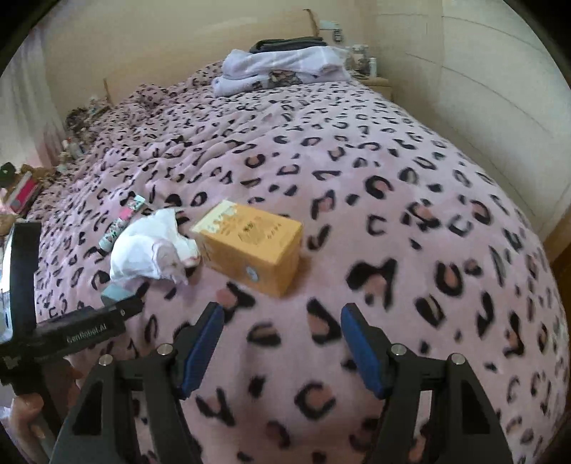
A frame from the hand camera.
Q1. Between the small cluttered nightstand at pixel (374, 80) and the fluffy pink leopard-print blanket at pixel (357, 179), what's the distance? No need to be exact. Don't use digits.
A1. Fifty-four inches.

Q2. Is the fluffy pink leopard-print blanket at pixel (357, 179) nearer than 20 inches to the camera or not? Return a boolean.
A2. True

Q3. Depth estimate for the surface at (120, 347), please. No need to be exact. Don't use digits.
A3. Seven inches.

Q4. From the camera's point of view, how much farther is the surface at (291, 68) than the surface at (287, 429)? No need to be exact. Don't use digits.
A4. Nineteen inches.

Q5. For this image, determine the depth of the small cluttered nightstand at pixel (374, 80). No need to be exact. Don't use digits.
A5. Forty inches.

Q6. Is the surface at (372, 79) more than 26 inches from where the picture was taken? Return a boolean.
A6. True

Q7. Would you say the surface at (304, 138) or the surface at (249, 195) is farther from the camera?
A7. The surface at (304, 138).

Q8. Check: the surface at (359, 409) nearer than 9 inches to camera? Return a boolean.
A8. True

